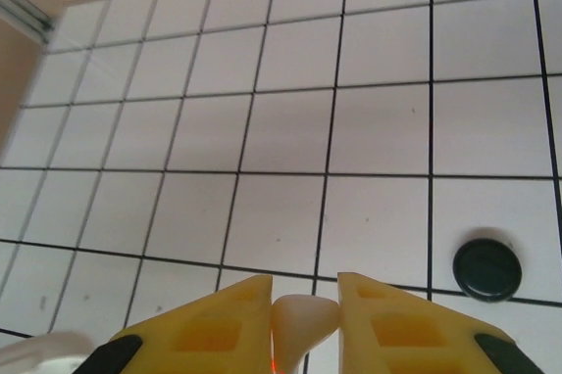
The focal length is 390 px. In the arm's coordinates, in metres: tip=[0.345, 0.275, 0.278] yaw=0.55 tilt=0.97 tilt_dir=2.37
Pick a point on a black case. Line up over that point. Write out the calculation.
Black case: pixel (486, 268)
Going straight down, the gripper lands at: (306, 295)
Gap right in the image ≈ 0.064 m
Gap up in the image ≈ 0.041 m
Image right, in the arm's axes = (cos(yaw), sin(yaw)) = (cos(0.55), sin(0.55)) = (0.853, 0.523)
Image up, in the arm's axes = (-sin(yaw), cos(yaw)) = (-0.523, 0.853)
Move = gap right × image right + gap up × image up = 0.064 × (0.853, 0.523) + 0.041 × (-0.523, 0.853) = (0.033, 0.068) m
New position = tip + move = (0.345, 0.275) + (0.033, 0.068) = (0.378, 0.343) m
Length of the move = √(0.033² + 0.068²) = 0.076 m
Lined up to begin with (within 0.02 m)? 0.076 ≥ 0.02, so no
